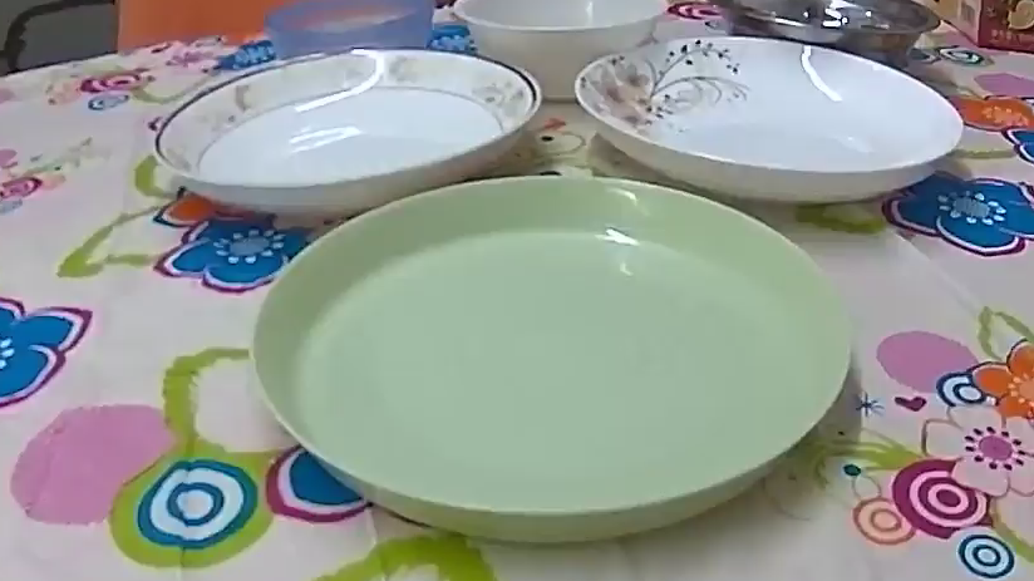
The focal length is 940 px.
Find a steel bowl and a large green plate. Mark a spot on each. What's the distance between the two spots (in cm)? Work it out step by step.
Steel bowl: pixel (851, 3), depth: about 52.0 cm
Large green plate: pixel (537, 360), depth: about 29.2 cm
Offset in the image plane: about 31.2 cm
Depth offset = 52.0 - 29.2 = 22.8 cm
Straight-line distance = sqrt(offset in the image plane^2 + depth offset^2) = sqrt(31.2^2 + 22.8^2) = 38.6 cm
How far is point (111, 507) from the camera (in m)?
0.246
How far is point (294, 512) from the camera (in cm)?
24.3
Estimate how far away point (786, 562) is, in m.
0.221
